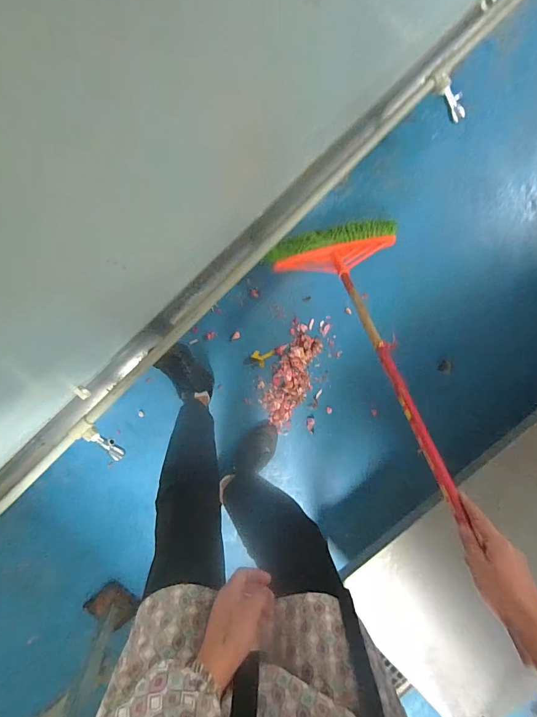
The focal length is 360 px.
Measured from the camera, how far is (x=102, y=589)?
114.6 cm

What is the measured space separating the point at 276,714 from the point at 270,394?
2.449 feet

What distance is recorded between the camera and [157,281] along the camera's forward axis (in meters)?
0.831

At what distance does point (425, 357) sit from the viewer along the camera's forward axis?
4.107 ft

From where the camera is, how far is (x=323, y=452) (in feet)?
3.773

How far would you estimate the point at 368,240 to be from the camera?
970 mm

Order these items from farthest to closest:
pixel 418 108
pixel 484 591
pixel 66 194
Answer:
pixel 418 108 > pixel 66 194 > pixel 484 591

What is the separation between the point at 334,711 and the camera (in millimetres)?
414

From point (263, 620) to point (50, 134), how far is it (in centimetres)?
81.2

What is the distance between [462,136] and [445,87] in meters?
0.176

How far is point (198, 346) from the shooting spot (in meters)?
1.043

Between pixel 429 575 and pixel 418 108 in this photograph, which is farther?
pixel 429 575

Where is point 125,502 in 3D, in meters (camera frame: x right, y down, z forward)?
(-0.466, 0.469, 1.157)

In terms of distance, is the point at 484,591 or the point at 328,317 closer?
the point at 484,591

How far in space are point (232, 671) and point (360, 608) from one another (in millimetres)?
1038

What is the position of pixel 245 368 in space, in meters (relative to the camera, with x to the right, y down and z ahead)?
(-0.073, 0.030, 1.088)

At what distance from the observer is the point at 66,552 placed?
3.840 ft

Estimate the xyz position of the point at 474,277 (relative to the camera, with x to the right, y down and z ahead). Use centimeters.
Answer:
(67.2, -26.6, 118.3)

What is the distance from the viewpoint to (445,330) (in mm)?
1229

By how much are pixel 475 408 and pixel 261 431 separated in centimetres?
68.6

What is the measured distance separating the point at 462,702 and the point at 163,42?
1852mm

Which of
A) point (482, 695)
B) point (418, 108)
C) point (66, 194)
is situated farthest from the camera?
point (482, 695)
